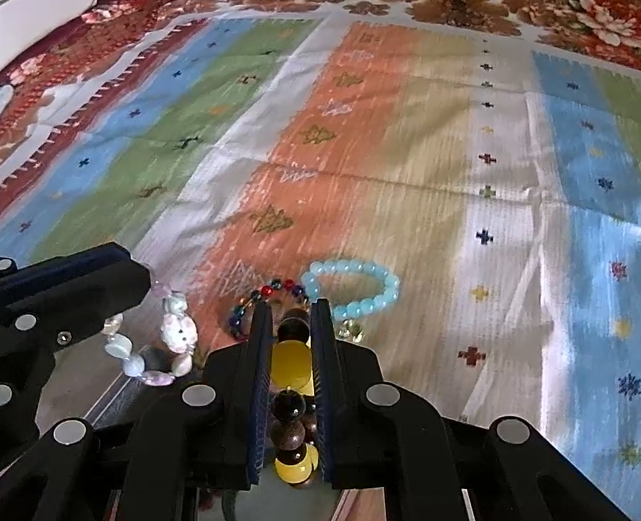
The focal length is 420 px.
**point <298, 12> further from lens than point <321, 183>**
yes

**Could you check if point <442, 123> is closer to the camera than 300 mm?**
no

**How far are point <442, 123> and point <321, 183> from each other, in millimetres?**
174 mm

